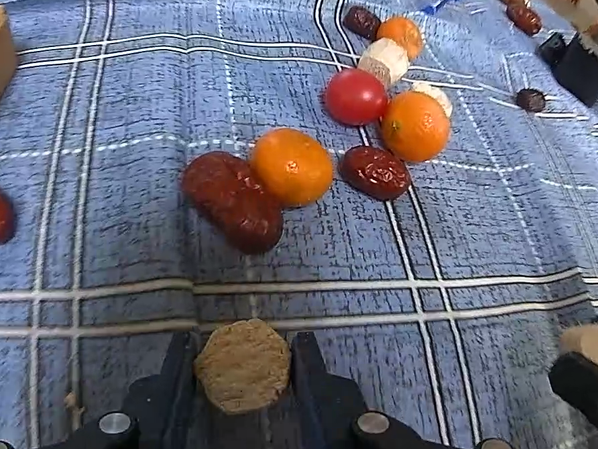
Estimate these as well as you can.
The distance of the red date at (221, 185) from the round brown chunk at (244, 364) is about 0.07 metres.
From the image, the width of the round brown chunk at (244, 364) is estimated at 0.03 metres.
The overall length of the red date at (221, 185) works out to 0.04 metres.
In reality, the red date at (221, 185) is 0.02 metres wide.
